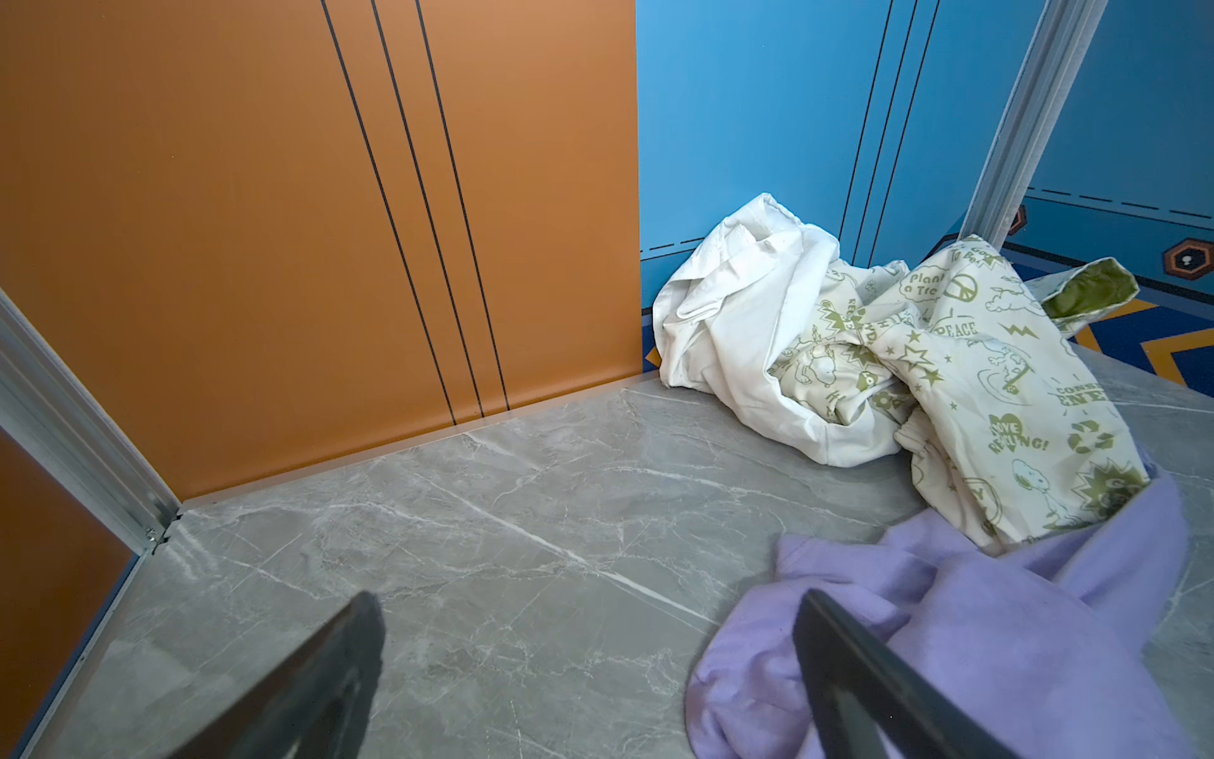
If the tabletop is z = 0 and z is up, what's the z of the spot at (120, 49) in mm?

378

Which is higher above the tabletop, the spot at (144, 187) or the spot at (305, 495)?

spot at (144, 187)

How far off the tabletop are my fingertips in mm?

243

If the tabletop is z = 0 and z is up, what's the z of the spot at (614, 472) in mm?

0

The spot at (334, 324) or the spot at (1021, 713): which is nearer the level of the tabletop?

spot at (1021, 713)

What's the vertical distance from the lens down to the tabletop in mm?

337

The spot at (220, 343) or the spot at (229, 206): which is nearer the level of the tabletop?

spot at (220, 343)

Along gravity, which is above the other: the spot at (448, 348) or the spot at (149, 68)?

spot at (149, 68)

